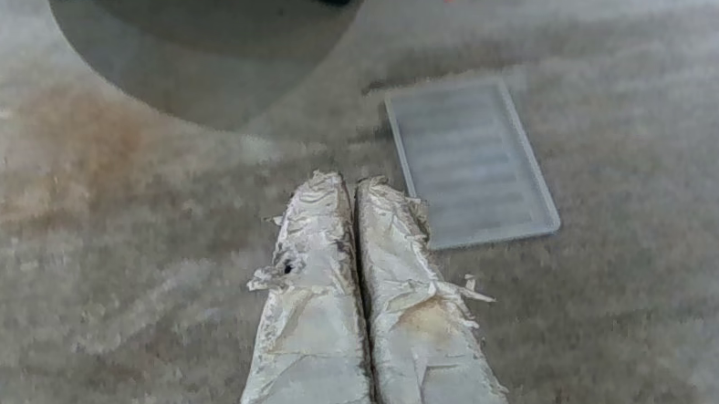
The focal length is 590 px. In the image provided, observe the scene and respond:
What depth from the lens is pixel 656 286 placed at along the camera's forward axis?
763 millimetres

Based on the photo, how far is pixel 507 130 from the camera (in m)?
0.884

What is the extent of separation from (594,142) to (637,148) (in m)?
0.059

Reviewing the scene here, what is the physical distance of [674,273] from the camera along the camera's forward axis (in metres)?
0.775

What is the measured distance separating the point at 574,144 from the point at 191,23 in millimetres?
645

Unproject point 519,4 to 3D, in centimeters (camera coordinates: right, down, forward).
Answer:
(26.3, -33.0, 103.1)

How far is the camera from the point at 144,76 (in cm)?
92.7

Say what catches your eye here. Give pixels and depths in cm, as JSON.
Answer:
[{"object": "lid", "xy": [469, 162], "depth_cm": 85.0}]

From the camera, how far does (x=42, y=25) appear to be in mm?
987

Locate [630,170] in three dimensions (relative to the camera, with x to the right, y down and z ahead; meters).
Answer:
(0.372, -0.043, 0.856)

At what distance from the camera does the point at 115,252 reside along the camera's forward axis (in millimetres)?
761

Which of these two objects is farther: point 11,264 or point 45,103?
point 45,103

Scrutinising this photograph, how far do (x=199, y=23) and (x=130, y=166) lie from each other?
0.305 meters

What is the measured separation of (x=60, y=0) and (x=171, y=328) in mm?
680

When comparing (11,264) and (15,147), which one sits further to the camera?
(15,147)

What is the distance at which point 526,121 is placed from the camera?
2.940ft

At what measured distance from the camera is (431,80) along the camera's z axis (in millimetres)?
933

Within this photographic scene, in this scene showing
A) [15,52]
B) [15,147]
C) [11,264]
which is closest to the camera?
[11,264]
